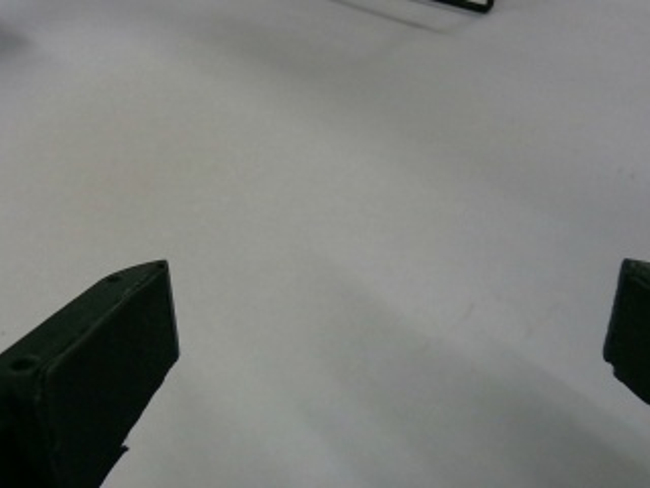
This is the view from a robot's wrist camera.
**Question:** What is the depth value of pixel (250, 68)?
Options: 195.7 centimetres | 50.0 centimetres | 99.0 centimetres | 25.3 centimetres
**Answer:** 25.3 centimetres

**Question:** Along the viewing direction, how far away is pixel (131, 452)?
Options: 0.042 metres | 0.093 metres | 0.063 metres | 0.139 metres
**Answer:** 0.139 metres

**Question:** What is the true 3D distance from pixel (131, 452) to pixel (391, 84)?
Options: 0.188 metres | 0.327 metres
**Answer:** 0.188 metres

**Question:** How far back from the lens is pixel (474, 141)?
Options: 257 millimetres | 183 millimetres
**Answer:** 183 millimetres

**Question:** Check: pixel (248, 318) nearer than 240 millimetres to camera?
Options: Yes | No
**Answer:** Yes

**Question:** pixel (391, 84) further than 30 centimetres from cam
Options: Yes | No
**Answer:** No

